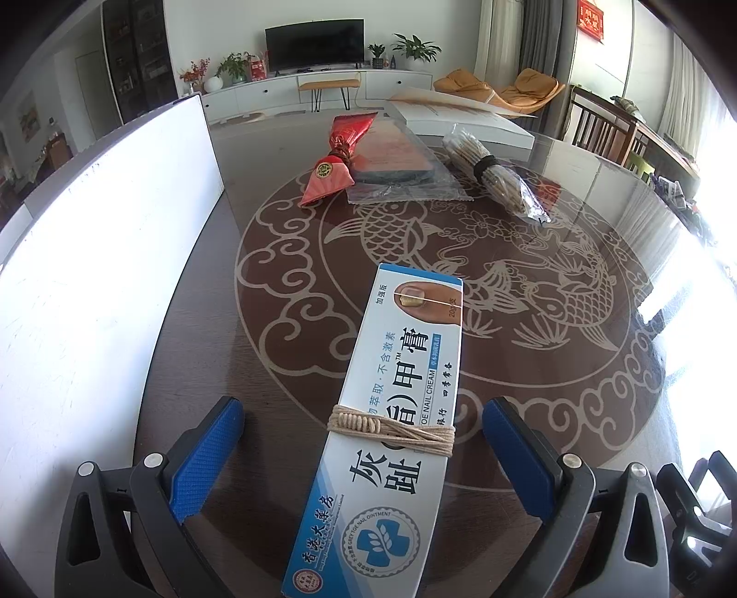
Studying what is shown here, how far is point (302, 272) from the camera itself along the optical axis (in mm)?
161

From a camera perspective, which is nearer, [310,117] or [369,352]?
[369,352]

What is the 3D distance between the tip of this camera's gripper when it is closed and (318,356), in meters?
0.026

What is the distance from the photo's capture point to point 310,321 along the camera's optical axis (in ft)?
0.464

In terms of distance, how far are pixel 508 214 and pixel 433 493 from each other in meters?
0.214

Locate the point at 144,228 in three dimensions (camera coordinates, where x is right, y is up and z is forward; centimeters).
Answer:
(-12.0, 5.1, 11.8)

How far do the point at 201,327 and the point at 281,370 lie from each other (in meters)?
0.057

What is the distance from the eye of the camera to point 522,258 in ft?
0.559

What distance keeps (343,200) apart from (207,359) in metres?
0.150

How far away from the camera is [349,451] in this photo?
0.083 meters

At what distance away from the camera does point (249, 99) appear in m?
1.875

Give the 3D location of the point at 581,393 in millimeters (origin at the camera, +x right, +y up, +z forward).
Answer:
(118, -39, 114)

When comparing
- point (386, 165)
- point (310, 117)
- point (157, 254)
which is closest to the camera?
point (157, 254)

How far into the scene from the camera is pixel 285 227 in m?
0.187

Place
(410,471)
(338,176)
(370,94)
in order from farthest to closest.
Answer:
(370,94) > (338,176) > (410,471)

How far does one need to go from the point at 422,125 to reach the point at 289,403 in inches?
13.90

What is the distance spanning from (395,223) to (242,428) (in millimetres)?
157

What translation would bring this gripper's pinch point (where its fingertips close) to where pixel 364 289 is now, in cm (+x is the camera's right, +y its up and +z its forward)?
(0.2, 5.1, 2.3)

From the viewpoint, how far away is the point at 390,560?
6.2cm

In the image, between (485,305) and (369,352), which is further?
(485,305)

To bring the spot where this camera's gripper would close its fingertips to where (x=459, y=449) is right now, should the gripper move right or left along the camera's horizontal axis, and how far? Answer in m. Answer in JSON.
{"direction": "right", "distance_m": 0.041}

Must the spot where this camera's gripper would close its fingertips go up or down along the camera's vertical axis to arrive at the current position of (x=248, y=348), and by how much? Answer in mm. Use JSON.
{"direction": "up", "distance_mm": 20}

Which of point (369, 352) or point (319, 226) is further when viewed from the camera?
point (319, 226)

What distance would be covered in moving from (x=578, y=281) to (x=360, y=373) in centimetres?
17.5

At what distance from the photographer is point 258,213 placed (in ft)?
0.653

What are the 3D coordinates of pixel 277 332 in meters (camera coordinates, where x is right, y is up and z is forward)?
(-0.041, -0.006, 0.137)

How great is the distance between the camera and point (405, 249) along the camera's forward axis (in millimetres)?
172
